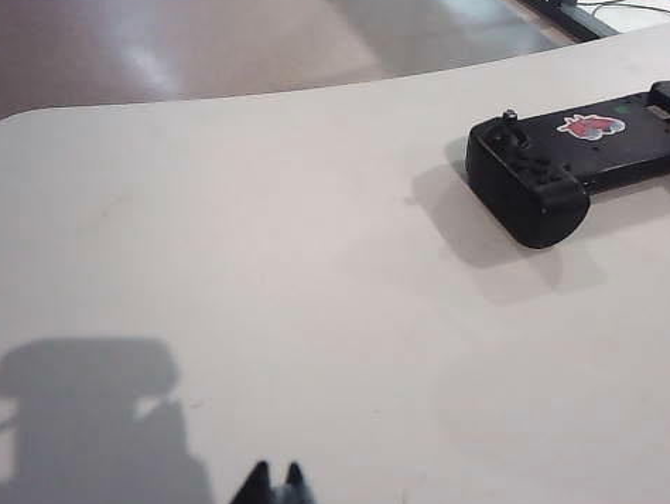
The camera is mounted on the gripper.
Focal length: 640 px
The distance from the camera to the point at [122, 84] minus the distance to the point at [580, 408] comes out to 177.0 cm.
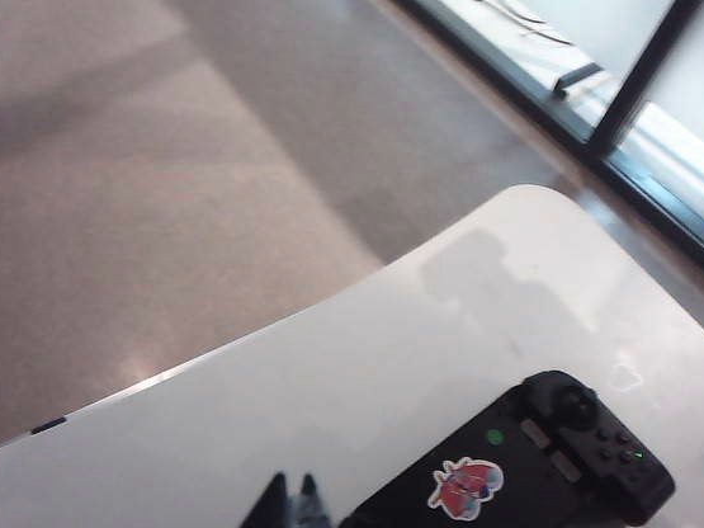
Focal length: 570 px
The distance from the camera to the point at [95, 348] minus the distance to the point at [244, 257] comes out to -17.7 cm.
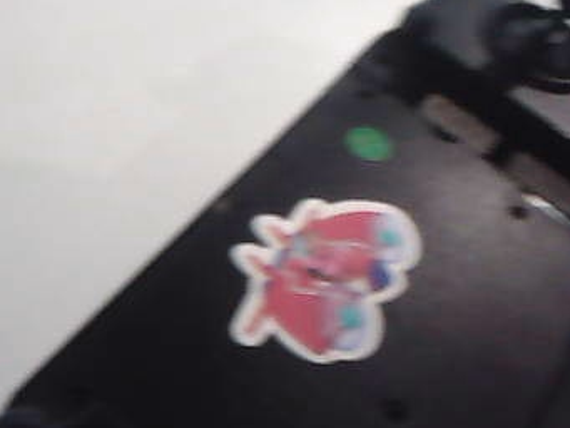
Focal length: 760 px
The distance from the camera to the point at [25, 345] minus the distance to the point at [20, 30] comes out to -3.6 cm.
